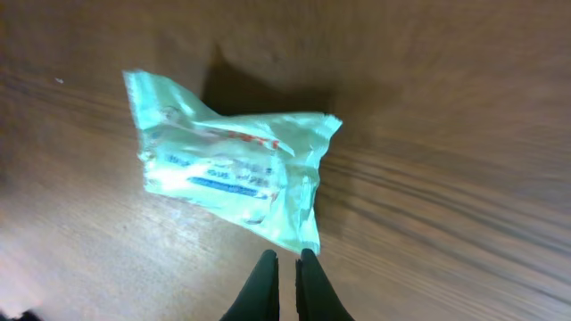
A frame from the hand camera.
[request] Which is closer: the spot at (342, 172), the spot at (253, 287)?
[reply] spot at (253, 287)
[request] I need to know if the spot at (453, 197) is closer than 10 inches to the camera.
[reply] yes
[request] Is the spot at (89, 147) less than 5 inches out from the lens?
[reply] no
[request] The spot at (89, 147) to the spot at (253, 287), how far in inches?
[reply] 10.2
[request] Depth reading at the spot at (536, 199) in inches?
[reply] 4.6
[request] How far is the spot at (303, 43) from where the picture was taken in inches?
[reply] 5.9
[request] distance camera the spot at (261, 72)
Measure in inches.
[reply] 6.5
